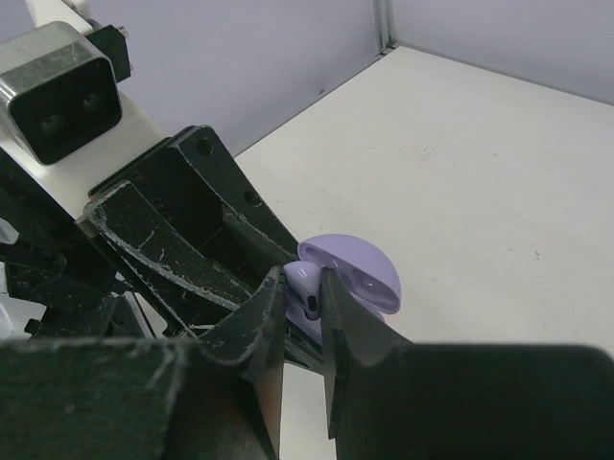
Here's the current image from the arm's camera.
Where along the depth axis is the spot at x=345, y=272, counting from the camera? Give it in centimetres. 15 centimetres
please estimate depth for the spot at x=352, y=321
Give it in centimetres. 9 centimetres
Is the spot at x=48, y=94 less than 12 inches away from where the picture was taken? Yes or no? Yes
